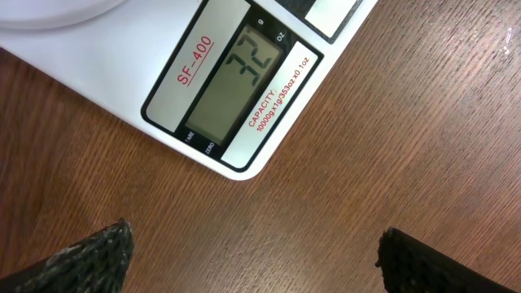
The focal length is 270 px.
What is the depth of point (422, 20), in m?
0.133
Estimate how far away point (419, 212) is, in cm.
15.7
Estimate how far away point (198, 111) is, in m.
0.119
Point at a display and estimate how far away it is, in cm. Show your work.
Position in the image: (248, 63)
Edge pixels: (203, 135), (265, 38)
Span in the image = √((265 − 203)² + (135 − 38)²) = 115 px
Actual span ≈ 5.2 cm
Depth = focal length × actual span ÷ span in the image = 270 × 5.2 ÷ 115 = 12.2 cm
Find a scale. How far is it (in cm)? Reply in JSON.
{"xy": [205, 69], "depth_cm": 11.5}
